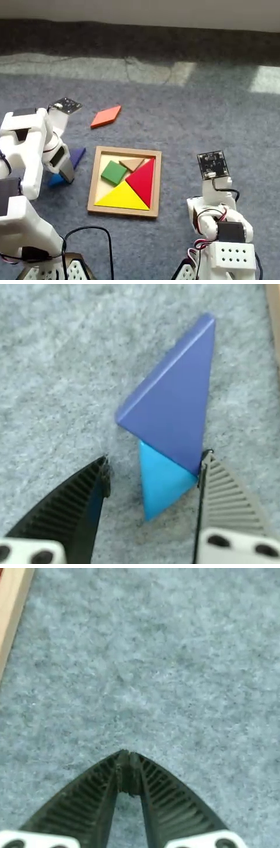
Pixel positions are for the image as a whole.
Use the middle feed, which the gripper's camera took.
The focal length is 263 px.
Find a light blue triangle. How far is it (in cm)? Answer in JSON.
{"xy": [162, 483], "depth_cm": 11.3}
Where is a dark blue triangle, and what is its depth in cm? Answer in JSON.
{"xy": [173, 406], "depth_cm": 9.4}
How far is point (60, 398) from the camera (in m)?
0.100
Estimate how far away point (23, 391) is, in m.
0.098
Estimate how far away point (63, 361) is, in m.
0.093
